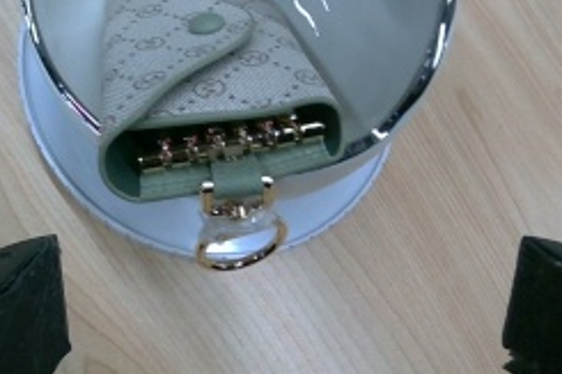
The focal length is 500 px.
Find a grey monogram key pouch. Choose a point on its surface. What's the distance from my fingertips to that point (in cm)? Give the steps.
Where the fingertips would meet: at (281, 262), depth ≈ 11.2 cm
Grey monogram key pouch: at (216, 97), depth ≈ 12.6 cm
Ahead = object depth - fingertip depth = 12.6 - 11.2 = 1.4 cm
Right of the fingertips ≈ -1.5 cm
Down from the fingertips ≈ -4.1 cm
Total distance = √(ahead² + right² + down²) = √(1.4² + (-1.5)² + (-4.1)²) = 4.6 cm
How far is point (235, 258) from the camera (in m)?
0.15
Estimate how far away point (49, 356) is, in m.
0.09
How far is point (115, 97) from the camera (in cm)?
12.4
